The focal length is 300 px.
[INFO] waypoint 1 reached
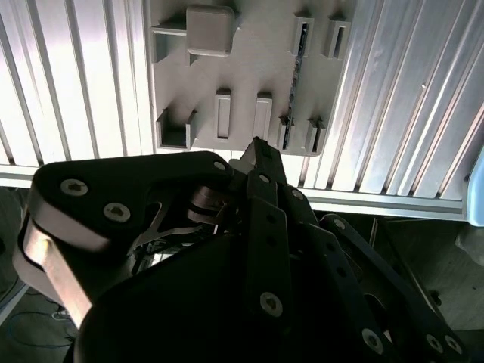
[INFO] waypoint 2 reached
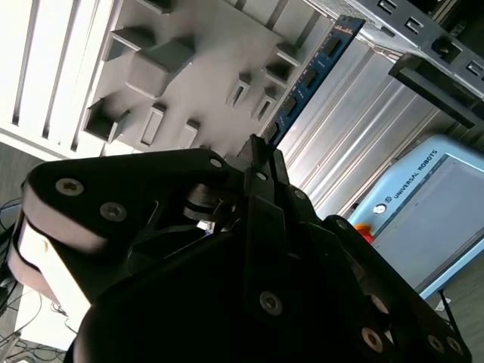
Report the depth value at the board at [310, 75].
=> 0.152 meters
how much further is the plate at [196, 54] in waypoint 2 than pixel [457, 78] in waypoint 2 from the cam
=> 0.145 meters
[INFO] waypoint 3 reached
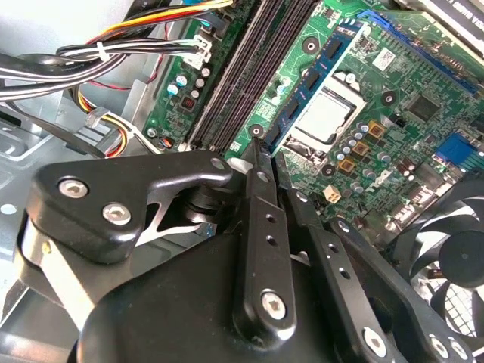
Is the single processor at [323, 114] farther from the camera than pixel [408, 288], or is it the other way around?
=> The single processor at [323, 114]
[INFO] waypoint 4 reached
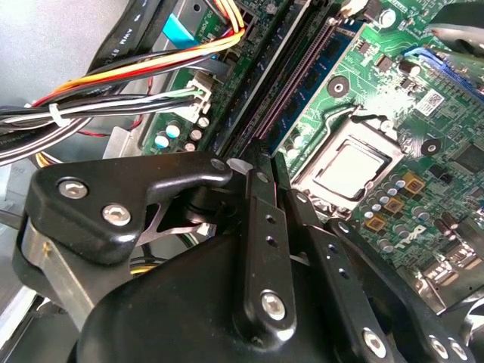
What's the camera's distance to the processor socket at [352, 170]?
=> 0.187 meters
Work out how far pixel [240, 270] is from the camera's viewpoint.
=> 0.077 meters
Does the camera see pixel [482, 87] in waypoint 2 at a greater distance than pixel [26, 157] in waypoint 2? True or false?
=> False
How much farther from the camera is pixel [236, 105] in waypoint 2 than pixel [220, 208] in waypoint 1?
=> 0.246 meters
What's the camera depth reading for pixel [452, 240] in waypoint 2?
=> 0.469 meters
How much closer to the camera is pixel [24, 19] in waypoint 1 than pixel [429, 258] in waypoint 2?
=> 0.173 meters
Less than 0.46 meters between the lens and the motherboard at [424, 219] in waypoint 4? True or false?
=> True
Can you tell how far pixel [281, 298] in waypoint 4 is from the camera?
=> 0.070 meters
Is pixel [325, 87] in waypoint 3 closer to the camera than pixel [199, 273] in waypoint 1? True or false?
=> False
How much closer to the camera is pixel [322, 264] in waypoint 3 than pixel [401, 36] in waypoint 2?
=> 0.100 meters
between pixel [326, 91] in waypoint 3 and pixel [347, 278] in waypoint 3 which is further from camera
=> Pixel [326, 91] in waypoint 3
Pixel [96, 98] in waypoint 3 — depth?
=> 0.244 meters
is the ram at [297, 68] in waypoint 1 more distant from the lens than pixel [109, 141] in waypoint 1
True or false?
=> False
